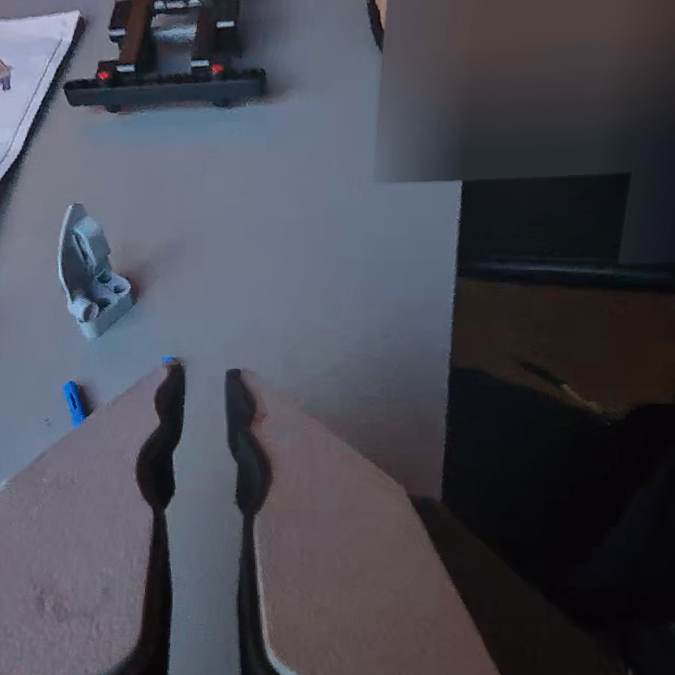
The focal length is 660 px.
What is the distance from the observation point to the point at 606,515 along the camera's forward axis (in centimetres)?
34.8

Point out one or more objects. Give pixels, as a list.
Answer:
- blue pin (73, 401)

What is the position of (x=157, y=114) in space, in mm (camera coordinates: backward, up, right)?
(-298, 97, -83)

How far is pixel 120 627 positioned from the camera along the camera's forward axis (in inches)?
2.66

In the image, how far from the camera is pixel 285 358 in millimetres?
217

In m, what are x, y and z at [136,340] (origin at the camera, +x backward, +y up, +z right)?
(-0.220, -0.002, -0.071)

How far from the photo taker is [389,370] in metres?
0.21

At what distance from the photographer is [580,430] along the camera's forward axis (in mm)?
397

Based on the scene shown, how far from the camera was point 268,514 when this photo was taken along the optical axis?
0.09 meters

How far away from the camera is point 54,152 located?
283 millimetres

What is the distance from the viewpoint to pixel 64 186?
269 mm
